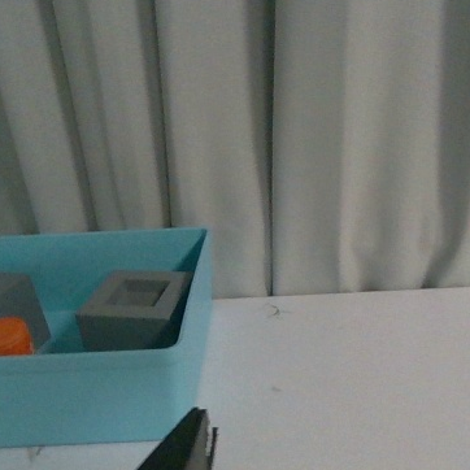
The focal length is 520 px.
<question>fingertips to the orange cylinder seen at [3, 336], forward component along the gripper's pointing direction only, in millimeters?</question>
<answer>297</answer>
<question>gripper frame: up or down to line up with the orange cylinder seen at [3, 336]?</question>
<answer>down</answer>
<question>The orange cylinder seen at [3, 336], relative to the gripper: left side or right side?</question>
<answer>left</answer>
